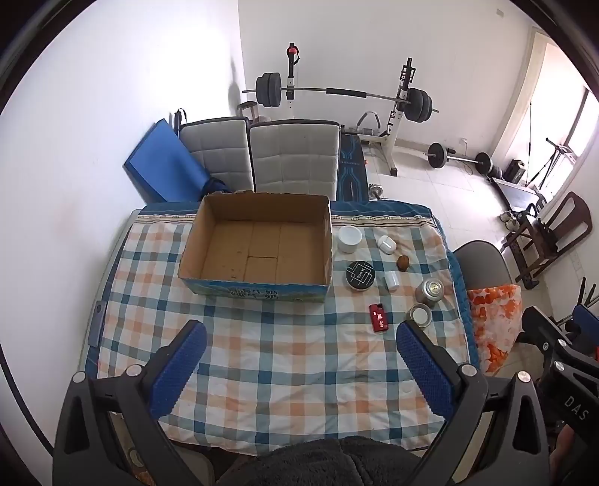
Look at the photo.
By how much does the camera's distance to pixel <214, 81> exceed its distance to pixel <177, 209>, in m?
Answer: ~0.7 meters.
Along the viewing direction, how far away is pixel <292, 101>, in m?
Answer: ~1.8 meters.
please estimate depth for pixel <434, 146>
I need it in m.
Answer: ~1.8 meters.
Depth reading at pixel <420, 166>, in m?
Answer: ~2.0 meters.
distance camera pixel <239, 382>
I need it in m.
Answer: ~0.4 meters.
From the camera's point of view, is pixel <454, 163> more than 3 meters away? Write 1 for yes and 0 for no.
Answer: 0
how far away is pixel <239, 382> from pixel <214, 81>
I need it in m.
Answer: ~2.0 meters.
